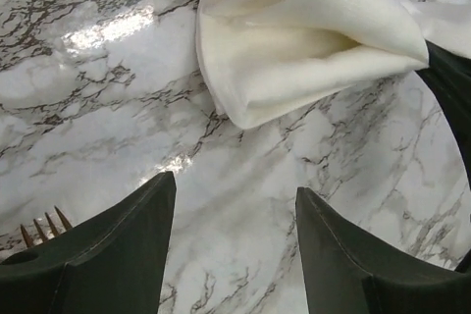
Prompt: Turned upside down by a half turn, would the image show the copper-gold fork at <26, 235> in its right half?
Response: Yes

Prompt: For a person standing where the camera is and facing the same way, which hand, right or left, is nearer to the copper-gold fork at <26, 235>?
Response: Left

